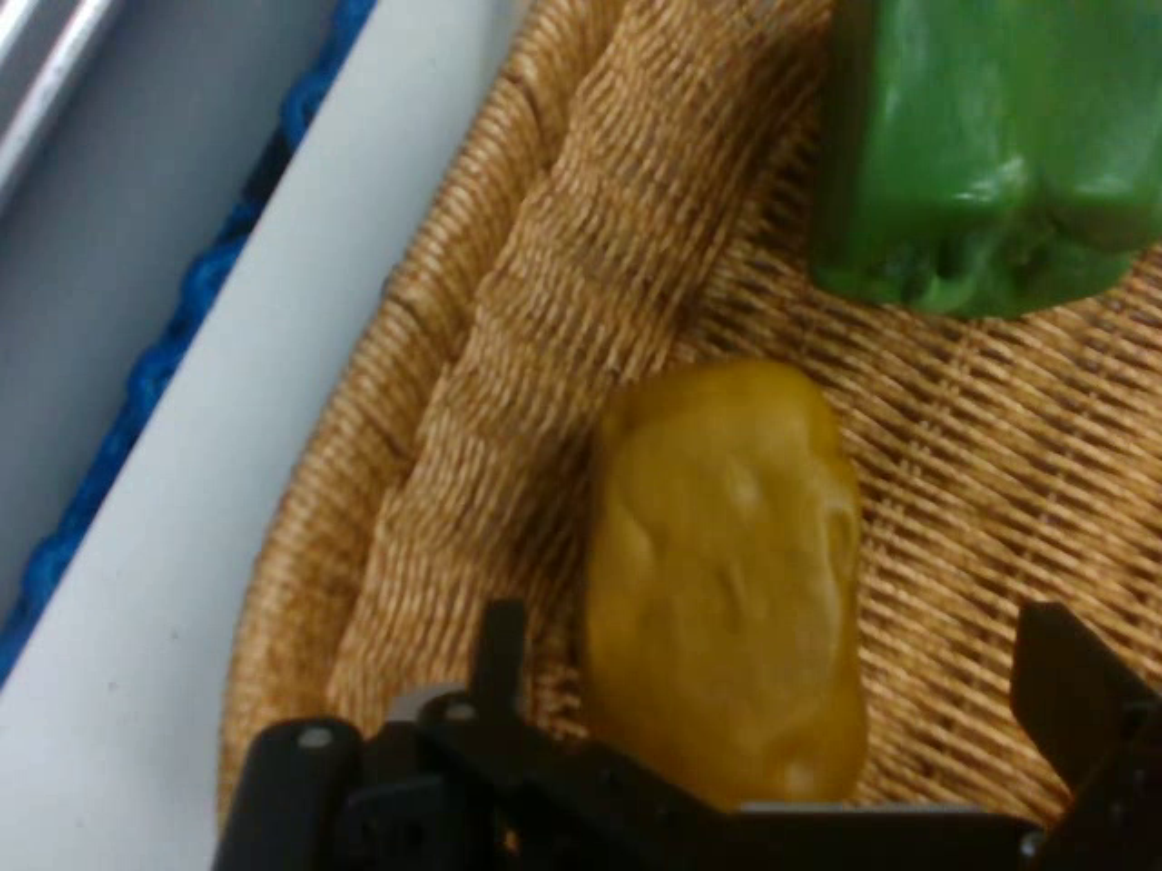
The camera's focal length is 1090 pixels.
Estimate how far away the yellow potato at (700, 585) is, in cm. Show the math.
Actual size ~ 5.1 cm
Edge pixels: (584, 589), (858, 580)
Size in pixels = sqrt((858 - 584)**2 + (589 - 580)**2) = 274 px
Distance = focal length * actual size / size in pixels = 1090 * 5.1 / 274 = 20.3 cm
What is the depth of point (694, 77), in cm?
25.3
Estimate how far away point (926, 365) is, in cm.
25.3
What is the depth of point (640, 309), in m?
0.25
